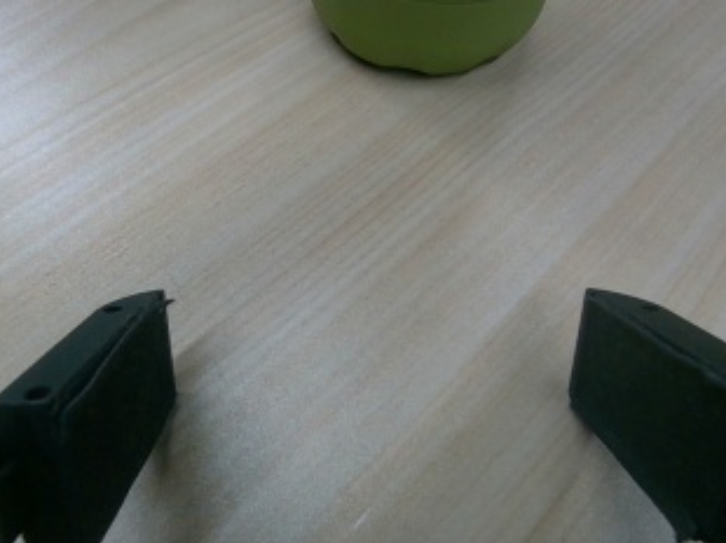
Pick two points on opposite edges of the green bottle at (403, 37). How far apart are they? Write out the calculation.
True size: about 5.2 cm
Edges: (336, 37), (521, 37)
Size in the image = 521 - 336 = 185 px
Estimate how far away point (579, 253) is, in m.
0.120
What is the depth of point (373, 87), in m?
0.147
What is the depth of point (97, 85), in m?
0.147
